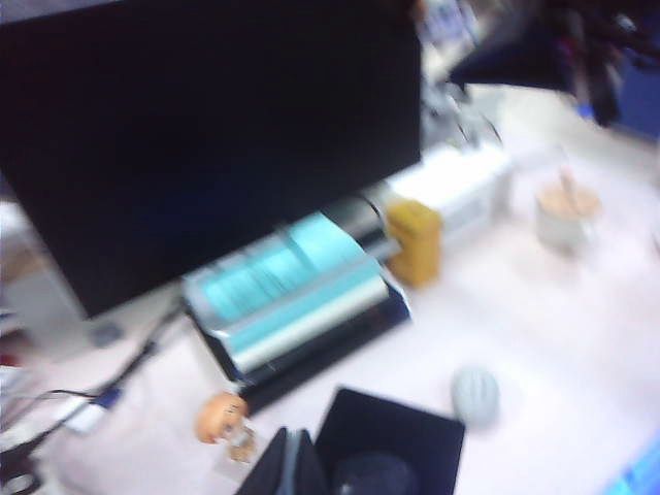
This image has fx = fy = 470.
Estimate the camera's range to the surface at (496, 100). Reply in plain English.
I'd estimate 42.3 inches.
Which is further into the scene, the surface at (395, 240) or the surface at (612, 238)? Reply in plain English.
Probably the surface at (612, 238).
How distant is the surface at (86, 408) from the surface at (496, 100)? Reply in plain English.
39.4 inches
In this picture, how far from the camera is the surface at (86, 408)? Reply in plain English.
Depth: 26.0 inches.
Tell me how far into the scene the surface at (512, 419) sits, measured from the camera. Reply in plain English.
Somewhere near 23.9 inches.
